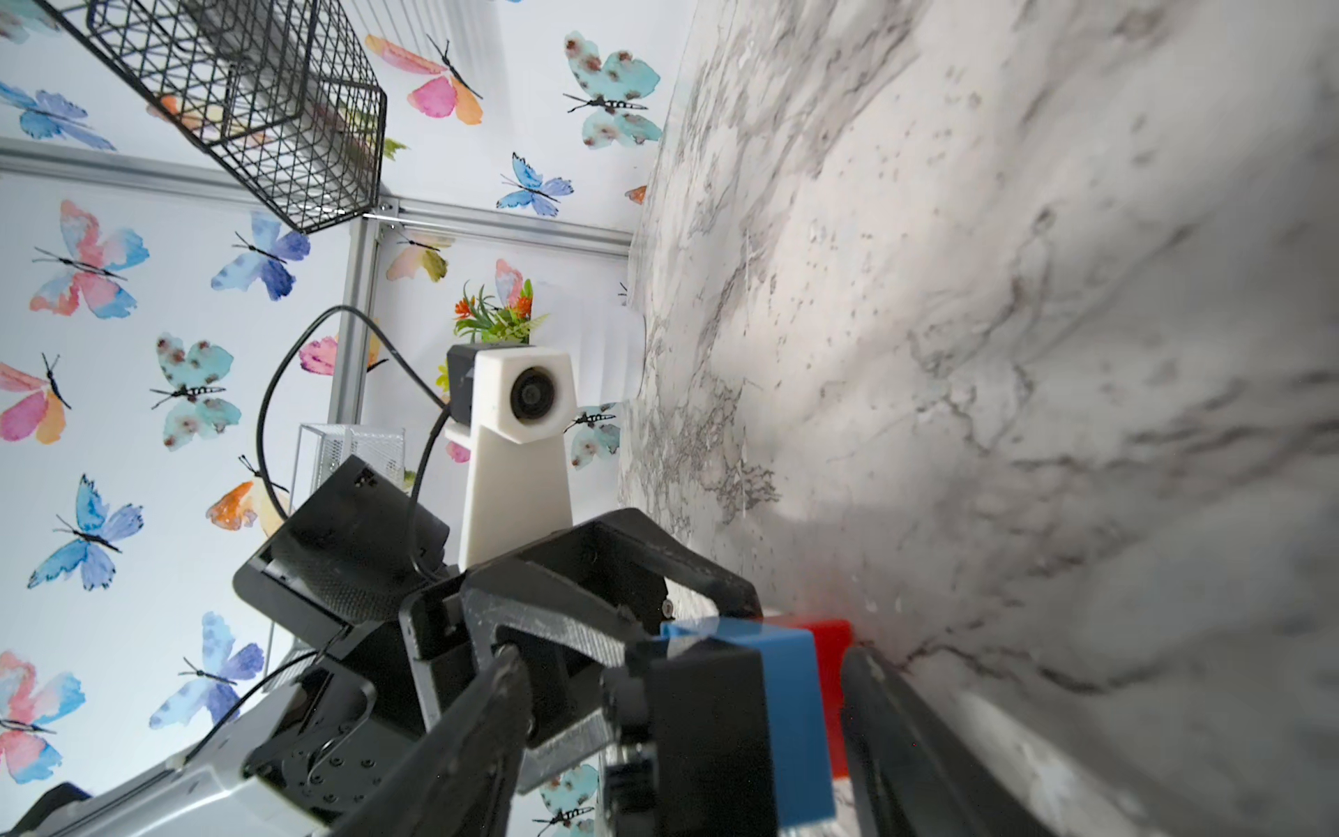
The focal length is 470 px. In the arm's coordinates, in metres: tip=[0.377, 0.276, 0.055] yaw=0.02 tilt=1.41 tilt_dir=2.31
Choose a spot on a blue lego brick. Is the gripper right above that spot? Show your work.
Blue lego brick: at (802, 768)
Spot straight below the gripper: (887, 678)
Offset right in the image ≈ 0.009 m (measured in the arm's xy plane; from this camera angle, the point appears left of the landing spot)
Offset up in the image ≈ -0.012 m
Image right, in the arm's axes = (cos(yaw), sin(yaw)) = (cos(0.02), sin(0.02)) = (1.000, 0.020)
Image up, in the arm's axes = (-sin(yaw), cos(yaw)) = (-0.020, 1.000)
Move = offset right × image right + offset up × image up = 0.009 × (1.000, 0.020) + (-0.012) × (-0.020, 1.000) = (0.009, -0.012) m
New position = tip + move = (0.377, 0.276) + (0.009, -0.012) = (0.386, 0.264) m
Length of the move = √(0.009² + (-0.012)²) = 0.015 m
Lined up (within 0.02 m)? 0.015 < 0.02, so yes
